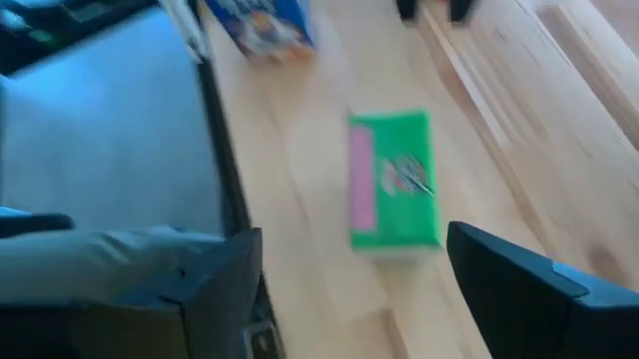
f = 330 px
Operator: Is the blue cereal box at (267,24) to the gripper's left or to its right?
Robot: left
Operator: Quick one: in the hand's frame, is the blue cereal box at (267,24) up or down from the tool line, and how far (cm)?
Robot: 8.5 centimetres up
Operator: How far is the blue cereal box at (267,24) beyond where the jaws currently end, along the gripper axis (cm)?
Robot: 22.9 centimetres
